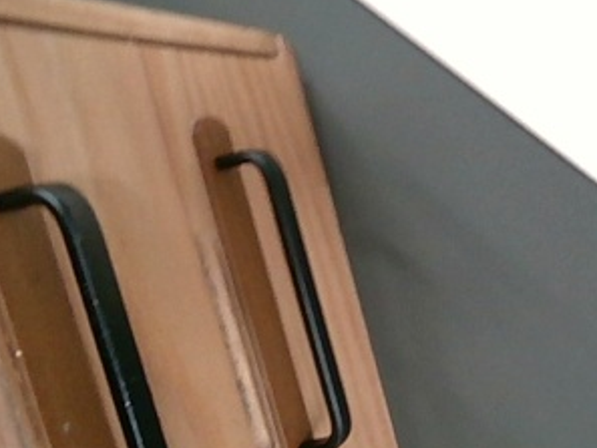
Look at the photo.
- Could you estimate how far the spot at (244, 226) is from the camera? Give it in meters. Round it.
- About 0.43 meters
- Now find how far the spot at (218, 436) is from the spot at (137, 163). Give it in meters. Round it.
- About 0.13 meters
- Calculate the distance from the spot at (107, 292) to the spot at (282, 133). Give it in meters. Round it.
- About 0.24 meters
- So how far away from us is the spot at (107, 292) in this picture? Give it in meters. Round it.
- About 0.28 meters
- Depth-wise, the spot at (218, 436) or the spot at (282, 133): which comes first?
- The spot at (218, 436)
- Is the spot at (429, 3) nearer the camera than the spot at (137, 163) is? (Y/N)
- N
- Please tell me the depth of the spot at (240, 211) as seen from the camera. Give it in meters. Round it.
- About 0.43 meters
